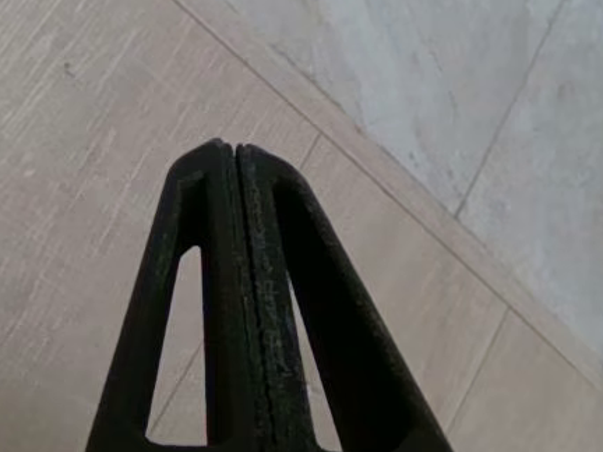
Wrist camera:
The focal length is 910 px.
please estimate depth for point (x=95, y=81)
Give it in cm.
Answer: 33.5
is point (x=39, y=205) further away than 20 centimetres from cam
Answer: yes
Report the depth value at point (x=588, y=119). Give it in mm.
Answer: 519
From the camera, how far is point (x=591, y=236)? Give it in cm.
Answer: 54.1
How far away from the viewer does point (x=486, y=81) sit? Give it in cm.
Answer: 46.4
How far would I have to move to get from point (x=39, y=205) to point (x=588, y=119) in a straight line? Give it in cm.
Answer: 31.9
